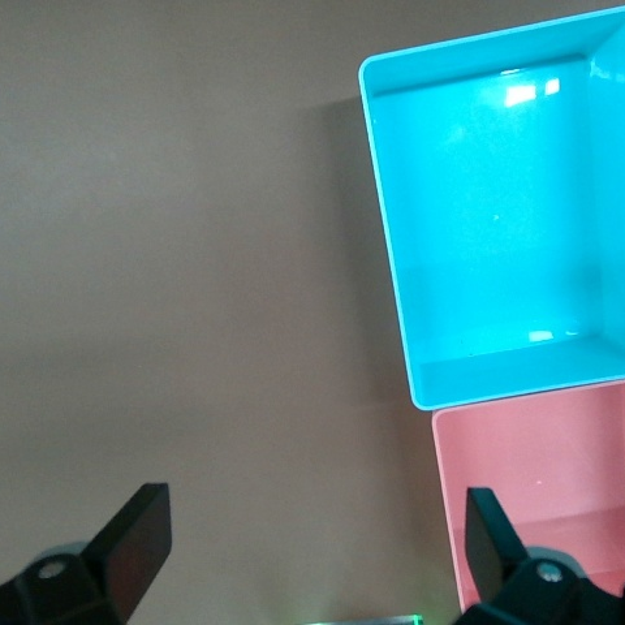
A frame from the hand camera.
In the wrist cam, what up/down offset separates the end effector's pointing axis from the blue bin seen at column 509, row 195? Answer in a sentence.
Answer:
In the eye-in-hand camera, the up/down gap between the gripper's aim and the blue bin is 14.1 centimeters up.
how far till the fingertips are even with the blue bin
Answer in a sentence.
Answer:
In the pointing direction, the distance still to close between the jaws and the blue bin is 38.4 centimeters.
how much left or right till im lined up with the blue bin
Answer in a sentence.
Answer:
The sideways correction needed to align the end effector with the blue bin is 17.7 centimeters to the right.
